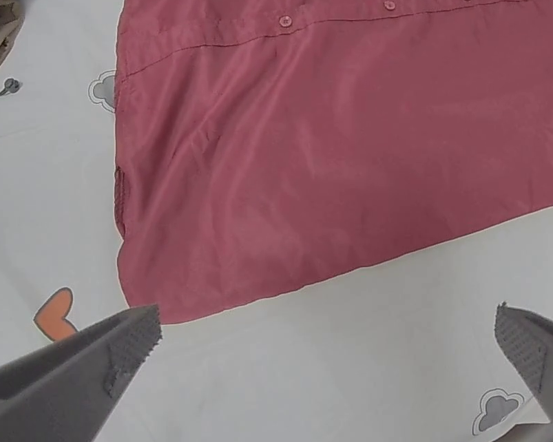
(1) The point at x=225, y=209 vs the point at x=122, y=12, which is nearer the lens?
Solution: The point at x=225, y=209.
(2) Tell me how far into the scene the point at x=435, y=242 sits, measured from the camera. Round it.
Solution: Approx. 25 cm.
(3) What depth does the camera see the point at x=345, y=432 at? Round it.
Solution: Approx. 24 cm.
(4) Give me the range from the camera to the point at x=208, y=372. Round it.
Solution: Approx. 24 cm.
